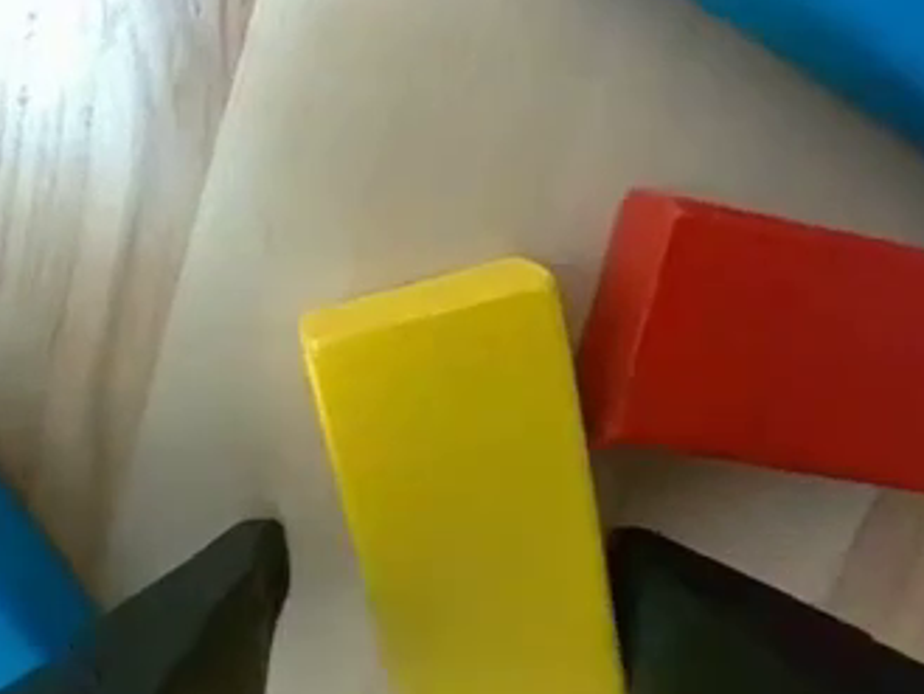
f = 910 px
From the jaws, how far left or right is the red block @ <801, 349>? In meters, please. 0.033 meters right
how much up/down does the arm need to go, in the gripper's frame, to face the red block @ <801, 349> straight on
In meters, please. 0.032 meters up
Current distance from fingertips to the yellow block @ <439, 363>? In meters, please. roughly 0.039 meters
